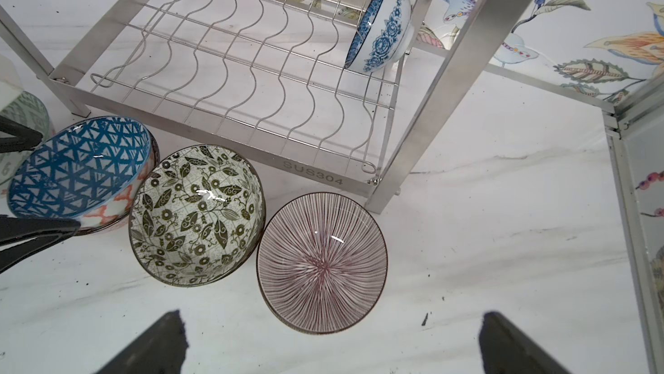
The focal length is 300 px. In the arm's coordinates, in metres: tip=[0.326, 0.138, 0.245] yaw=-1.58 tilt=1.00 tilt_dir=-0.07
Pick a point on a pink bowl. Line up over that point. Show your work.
Pink bowl: pixel (322, 260)
Spot straight below the gripper: (302, 338)
Gap right in the image ~ 0.016 m
Gap up in the image ~ 0.064 m
Image right, in the arm's axes = (cos(yaw), sin(yaw)) = (cos(-1.58), sin(-1.58)) = (-0.009, -1.000)
Image up, in the arm's axes = (-sin(yaw), cos(yaw)) = (1.000, -0.009)
Move = gap right * image right + gap up * image up = 0.016 * (-0.009, -1.000) + 0.064 * (1.000, -0.009) = (0.064, -0.017) m
Goal = tip + move = (0.326, 0.138) + (0.064, -0.017) = (0.390, 0.121) m
Distance to move = sqrt(0.064**2 + (-0.017)**2) = 0.066 m
Lined up already (within 0.02 m)? 0.066 >= 0.02, so no
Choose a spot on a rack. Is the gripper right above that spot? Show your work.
Rack: pixel (315, 176)
Spot straight below the gripper: (302, 338)
Gap right in the image ~ 0.007 m
Gap up in the image ~ 0.141 m
Image right, in the arm's axes = (cos(yaw), sin(yaw)) = (cos(-1.58), sin(-1.58)) = (-0.009, -1.000)
Image up, in the arm's axes = (-sin(yaw), cos(yaw)) = (1.000, -0.009)
Move = gap right * image right + gap up * image up = 0.007 * (-0.009, -1.000) + 0.141 * (1.000, -0.009) = (0.141, -0.008) m
Goal = tip + move = (0.326, 0.138) + (0.141, -0.008) = (0.467, 0.130) m
Distance to move = sqrt(0.141**2 + (-0.008)**2) = 0.141 m
Lined up (within 0.02 m)? 0.141 >= 0.02, so no
